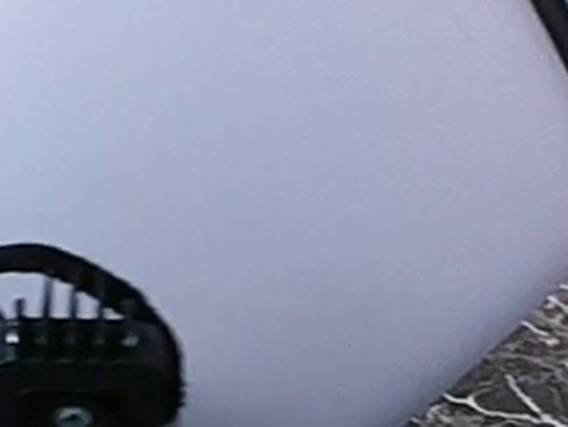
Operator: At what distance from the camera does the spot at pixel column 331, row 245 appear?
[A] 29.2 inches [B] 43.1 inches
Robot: [A] 29.2 inches
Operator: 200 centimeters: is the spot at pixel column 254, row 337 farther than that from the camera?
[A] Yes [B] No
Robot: [B] No
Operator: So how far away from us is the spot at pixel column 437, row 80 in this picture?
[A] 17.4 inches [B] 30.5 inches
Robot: [B] 30.5 inches
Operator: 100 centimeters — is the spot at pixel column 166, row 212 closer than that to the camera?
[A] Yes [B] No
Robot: [A] Yes
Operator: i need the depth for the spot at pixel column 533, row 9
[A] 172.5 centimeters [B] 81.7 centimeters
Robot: [B] 81.7 centimeters
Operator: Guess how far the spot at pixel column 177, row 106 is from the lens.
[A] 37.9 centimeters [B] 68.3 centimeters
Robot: [B] 68.3 centimeters
